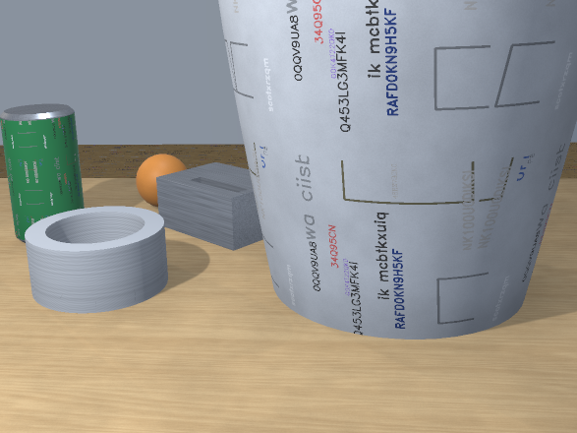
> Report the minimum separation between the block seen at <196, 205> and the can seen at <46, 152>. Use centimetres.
approx. 7.1 cm
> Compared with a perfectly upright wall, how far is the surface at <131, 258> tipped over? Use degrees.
approx. 0 degrees
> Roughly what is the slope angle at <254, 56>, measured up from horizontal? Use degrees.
approx. 82 degrees
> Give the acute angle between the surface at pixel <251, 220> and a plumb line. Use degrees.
approx. 0 degrees
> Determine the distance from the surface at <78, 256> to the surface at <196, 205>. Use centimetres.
approx. 16.8 cm
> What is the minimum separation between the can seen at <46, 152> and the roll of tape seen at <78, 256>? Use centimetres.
approx. 5.6 cm
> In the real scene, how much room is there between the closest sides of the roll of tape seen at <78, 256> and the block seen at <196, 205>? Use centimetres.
approx. 6.6 cm
